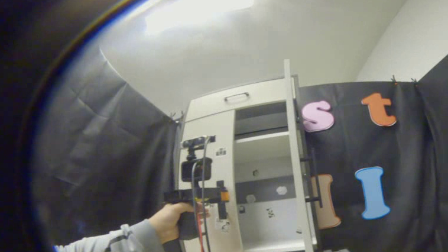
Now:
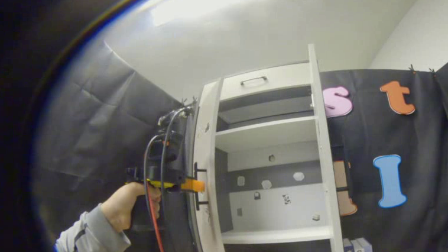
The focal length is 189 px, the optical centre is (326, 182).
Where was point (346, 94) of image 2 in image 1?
[328, 108]
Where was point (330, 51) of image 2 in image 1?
[314, 66]
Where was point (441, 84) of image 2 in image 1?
[423, 94]
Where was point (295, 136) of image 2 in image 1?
[278, 151]
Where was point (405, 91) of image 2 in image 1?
[387, 102]
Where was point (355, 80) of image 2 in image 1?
[337, 93]
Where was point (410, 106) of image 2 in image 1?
[391, 118]
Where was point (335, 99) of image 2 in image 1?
[317, 114]
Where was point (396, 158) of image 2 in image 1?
[378, 170]
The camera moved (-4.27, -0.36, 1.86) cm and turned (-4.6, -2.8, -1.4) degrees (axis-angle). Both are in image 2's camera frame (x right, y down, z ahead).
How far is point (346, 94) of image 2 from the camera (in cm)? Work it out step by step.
Same point in image 1: (328, 108)
Lens distortion: too large to triangulate
Depth by eye ~ 103.1 cm
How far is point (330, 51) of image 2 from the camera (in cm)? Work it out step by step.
Same point in image 1: (314, 66)
Lens distortion: too large to triangulate
Depth by eye ~ 196.4 cm
